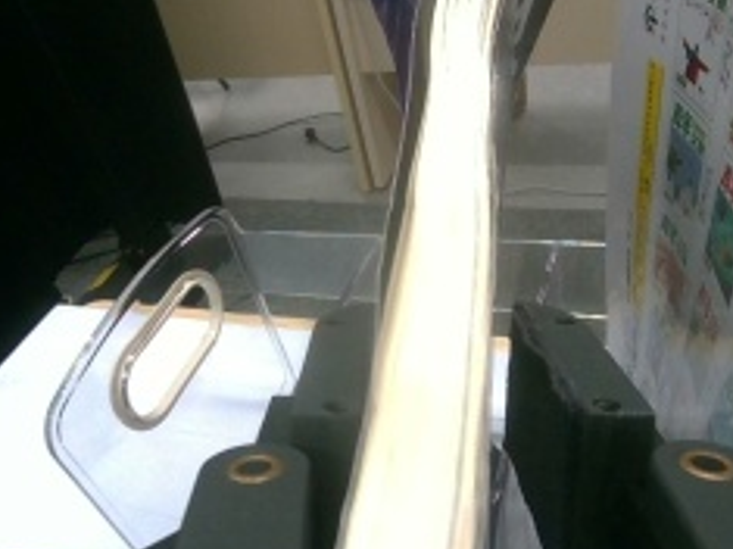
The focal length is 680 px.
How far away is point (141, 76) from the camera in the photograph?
4.411 ft

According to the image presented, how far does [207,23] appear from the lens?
1.69 m

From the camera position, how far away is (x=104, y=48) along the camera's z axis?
1.31 m

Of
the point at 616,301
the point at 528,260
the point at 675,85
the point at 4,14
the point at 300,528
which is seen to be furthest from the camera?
the point at 4,14

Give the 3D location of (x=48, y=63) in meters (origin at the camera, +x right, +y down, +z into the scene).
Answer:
(-0.611, -0.404, 1.340)

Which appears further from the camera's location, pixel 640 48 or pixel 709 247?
pixel 640 48

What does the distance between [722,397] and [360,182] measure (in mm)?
1702

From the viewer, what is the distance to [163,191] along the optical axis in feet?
4.96

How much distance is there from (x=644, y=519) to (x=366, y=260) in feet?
0.77

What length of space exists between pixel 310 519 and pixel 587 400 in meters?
0.03

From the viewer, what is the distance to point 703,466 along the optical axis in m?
0.07

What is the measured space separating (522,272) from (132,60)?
4.021 ft

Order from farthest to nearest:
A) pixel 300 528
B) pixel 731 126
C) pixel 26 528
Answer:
pixel 26 528 → pixel 731 126 → pixel 300 528

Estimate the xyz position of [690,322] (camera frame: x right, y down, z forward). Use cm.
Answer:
(9.1, 1.4, 18.7)

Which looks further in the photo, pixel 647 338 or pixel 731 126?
pixel 647 338

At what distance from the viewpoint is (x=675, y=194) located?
0.621 feet

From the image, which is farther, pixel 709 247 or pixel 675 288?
pixel 675 288

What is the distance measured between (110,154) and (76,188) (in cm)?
20.0

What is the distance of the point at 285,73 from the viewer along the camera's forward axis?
67.26 inches

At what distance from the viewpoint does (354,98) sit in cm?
168.1

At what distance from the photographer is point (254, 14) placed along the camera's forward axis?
1.62 metres

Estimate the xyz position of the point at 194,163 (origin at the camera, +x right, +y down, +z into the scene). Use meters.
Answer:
(-0.362, -0.233, 1.463)

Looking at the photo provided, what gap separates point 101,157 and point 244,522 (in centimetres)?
153.4
